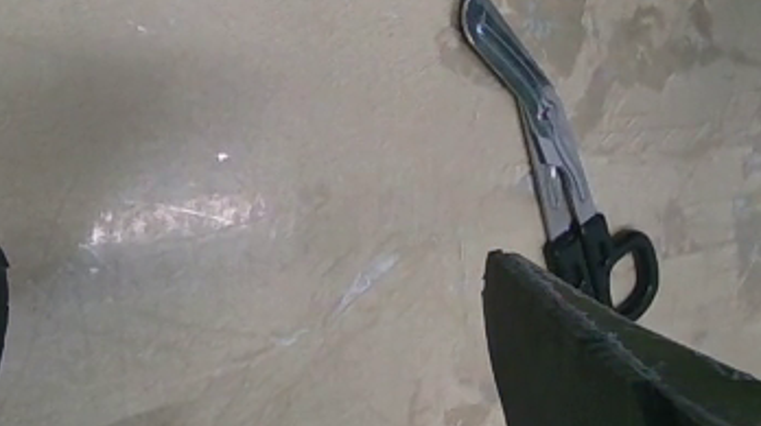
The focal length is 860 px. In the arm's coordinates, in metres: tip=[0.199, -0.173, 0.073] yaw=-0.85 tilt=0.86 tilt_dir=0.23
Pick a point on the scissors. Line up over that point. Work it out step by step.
Scissors: pixel (584, 252)
Where the gripper would land: (124, 203)
Offset right in the picture: about 0.157 m
Offset up in the picture: about -0.030 m
Picture right, in the arm's axes = (cos(yaw), sin(yaw)) = (cos(-0.85), sin(-0.85)) = (0.660, -0.751)
Picture up, in the arm's axes = (-sin(yaw), cos(yaw)) = (0.751, 0.660)
Move = offset right * picture right + offset up * picture up = 0.157 * (0.660, -0.751) + (-0.030) * (0.751, 0.660) = (0.081, -0.138) m
New position = tip + move = (0.199, -0.173) + (0.081, -0.138) = (0.280, -0.311) m
Distance to move = sqrt(0.081^2 + (-0.138)^2) = 0.160 m
Already lined up (within 0.02 m)? 0.160 >= 0.02, so no
